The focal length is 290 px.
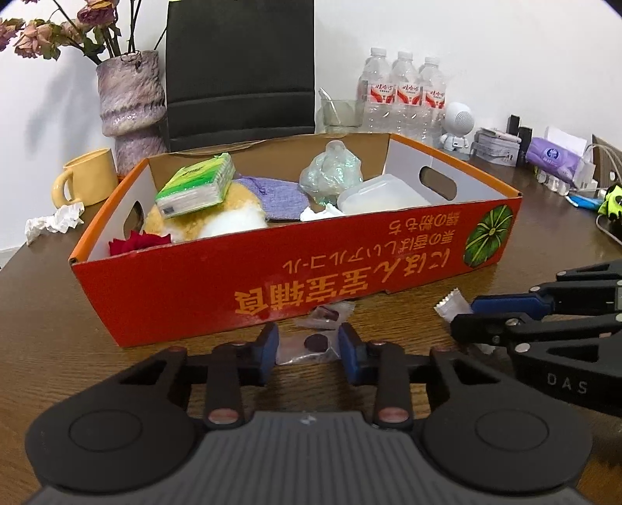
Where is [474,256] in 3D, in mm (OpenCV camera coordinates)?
(138, -3, 216)

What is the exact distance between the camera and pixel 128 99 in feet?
1.211

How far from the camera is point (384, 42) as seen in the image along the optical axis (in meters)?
0.480

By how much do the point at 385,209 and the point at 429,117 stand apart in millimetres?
461

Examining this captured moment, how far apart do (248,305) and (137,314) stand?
0.224 ft

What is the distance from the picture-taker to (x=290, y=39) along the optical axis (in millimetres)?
375

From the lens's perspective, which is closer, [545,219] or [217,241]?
[217,241]

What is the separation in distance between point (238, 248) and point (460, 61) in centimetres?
71.5

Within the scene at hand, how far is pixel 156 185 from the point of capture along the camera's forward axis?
31.2cm

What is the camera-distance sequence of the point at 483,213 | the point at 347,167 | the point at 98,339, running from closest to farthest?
the point at 98,339 < the point at 483,213 < the point at 347,167

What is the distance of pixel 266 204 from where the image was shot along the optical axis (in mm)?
318

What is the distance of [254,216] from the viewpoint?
0.685 feet

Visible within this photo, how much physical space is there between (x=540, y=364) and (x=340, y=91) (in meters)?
0.606

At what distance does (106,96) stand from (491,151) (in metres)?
0.832

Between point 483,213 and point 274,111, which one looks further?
point 274,111

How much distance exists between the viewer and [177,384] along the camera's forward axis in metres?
0.075

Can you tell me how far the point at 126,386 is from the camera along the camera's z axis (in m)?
0.062

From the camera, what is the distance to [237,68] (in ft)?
1.292

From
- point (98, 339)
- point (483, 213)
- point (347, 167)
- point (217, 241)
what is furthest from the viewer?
point (347, 167)

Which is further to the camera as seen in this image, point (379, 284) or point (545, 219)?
point (545, 219)

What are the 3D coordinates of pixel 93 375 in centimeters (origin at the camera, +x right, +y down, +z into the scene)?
(-14.1, 7.5, 13.9)

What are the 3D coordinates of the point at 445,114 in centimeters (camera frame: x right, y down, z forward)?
(30.6, -32.7, 54.3)

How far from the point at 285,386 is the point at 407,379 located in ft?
0.292
